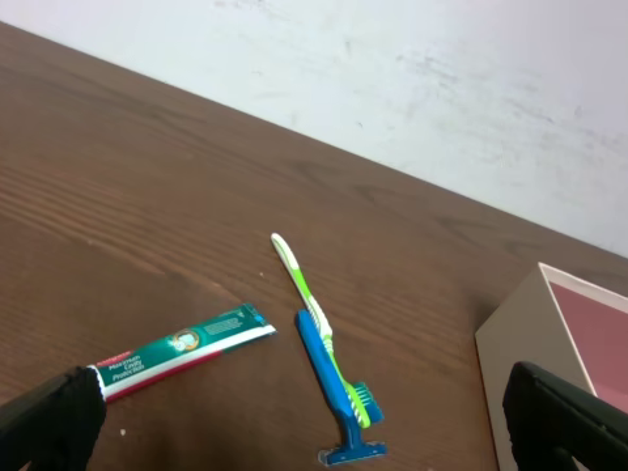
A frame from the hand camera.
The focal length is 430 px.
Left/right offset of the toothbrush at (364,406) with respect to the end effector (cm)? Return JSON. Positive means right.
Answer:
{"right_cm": 4.6}
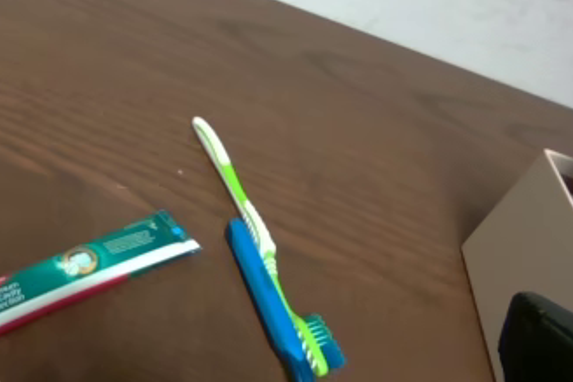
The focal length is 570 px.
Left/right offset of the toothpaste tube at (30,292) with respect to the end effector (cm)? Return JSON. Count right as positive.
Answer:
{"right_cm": -8.0}
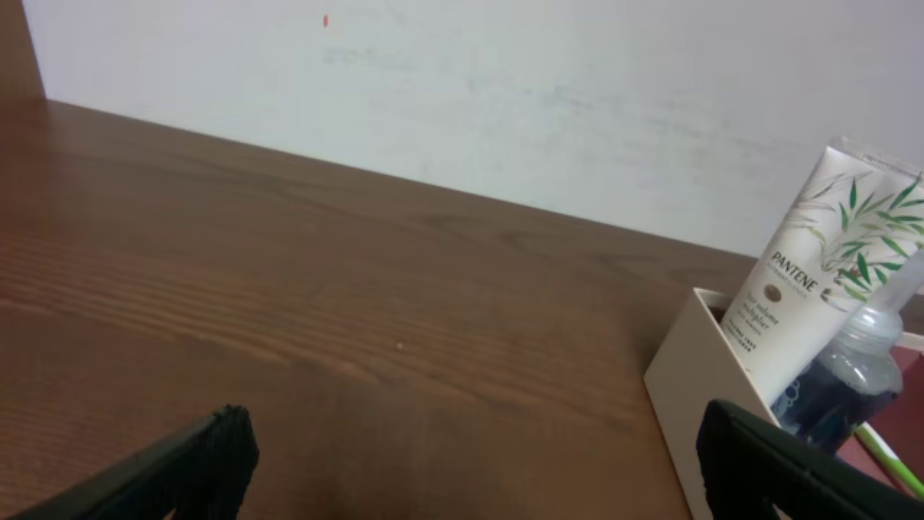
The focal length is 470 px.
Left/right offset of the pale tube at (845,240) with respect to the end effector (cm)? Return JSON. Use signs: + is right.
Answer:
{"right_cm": 19.5}
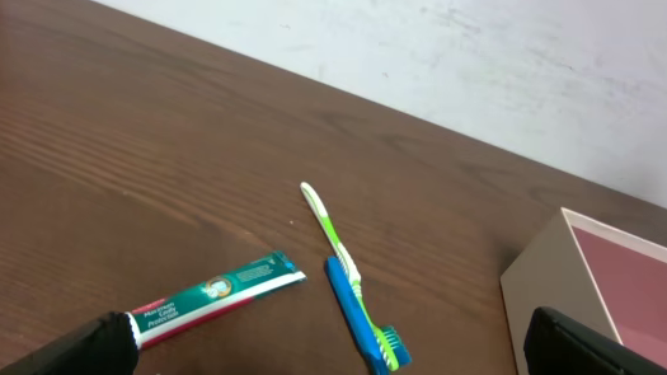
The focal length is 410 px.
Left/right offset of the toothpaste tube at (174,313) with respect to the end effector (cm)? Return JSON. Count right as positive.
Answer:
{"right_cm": -8.4}
